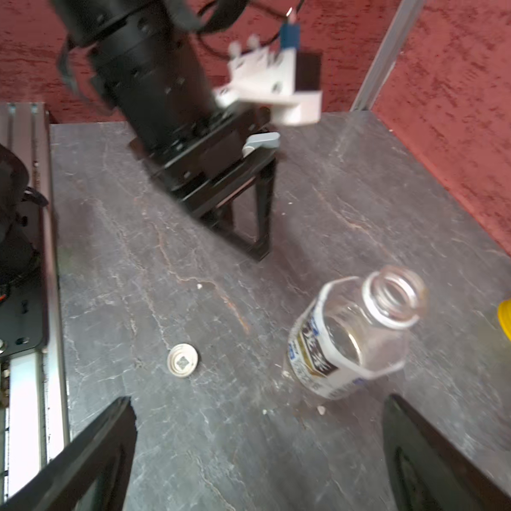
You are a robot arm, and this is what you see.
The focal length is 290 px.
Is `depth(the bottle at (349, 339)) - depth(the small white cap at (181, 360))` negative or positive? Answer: Negative.
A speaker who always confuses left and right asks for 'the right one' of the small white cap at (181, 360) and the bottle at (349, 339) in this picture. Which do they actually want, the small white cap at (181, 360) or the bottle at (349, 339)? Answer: The small white cap.
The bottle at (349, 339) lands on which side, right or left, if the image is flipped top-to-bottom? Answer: Right.
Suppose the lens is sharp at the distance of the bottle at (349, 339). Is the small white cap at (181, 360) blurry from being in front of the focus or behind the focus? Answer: Behind the focus.
